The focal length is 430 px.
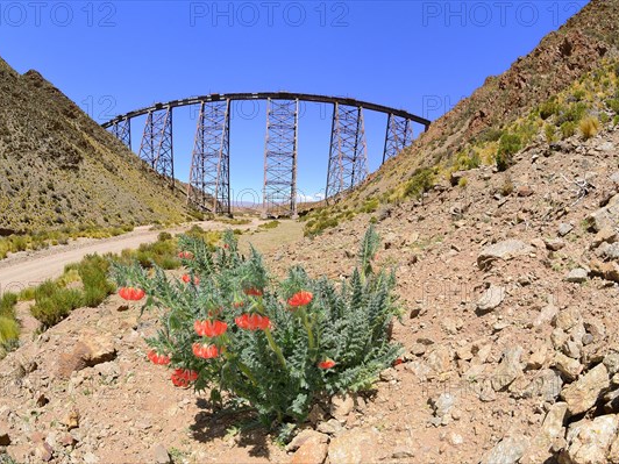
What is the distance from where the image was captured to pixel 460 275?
5346mm

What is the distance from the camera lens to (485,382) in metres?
3.49

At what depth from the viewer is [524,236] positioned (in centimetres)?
548

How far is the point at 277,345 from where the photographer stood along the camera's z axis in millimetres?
3440

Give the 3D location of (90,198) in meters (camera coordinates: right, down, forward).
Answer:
(-15.49, -2.39, 30.36)

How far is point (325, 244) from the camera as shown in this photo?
31.3 ft

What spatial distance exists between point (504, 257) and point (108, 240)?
17207mm

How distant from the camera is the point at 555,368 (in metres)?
3.18

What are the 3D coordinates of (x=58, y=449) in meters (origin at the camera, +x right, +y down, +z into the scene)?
(-2.23, 1.93, 3.82)

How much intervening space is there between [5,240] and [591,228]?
20.5m

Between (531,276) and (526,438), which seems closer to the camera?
(526,438)

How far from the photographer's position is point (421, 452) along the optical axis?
122 inches

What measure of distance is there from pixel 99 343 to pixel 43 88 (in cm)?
4972

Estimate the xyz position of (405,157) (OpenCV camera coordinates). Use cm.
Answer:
(522, -405, 2359)

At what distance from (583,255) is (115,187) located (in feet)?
115

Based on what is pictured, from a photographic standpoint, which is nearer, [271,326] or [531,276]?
[271,326]

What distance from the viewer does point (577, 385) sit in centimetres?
286

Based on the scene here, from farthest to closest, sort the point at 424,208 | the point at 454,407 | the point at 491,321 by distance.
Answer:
the point at 424,208 → the point at 491,321 → the point at 454,407

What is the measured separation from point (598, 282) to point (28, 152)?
34175mm

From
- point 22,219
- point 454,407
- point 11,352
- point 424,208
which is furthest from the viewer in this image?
point 22,219

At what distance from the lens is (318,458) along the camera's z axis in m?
3.21

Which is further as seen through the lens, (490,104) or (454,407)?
(490,104)

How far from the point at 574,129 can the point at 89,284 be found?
9.73 meters
